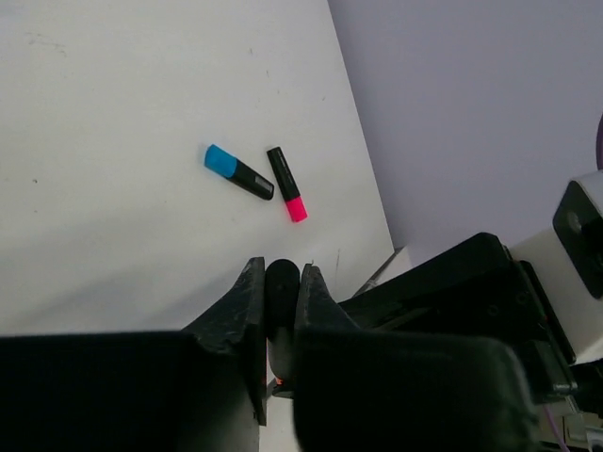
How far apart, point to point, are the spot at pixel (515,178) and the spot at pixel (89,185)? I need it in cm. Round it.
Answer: 68 cm
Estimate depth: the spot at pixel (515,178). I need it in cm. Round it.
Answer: 67 cm
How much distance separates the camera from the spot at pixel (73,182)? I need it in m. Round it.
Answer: 0.29 m
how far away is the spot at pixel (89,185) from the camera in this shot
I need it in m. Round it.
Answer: 0.30 m
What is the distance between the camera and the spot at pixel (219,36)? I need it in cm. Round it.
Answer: 45 cm
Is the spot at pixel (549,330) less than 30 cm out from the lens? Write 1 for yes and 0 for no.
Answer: 1
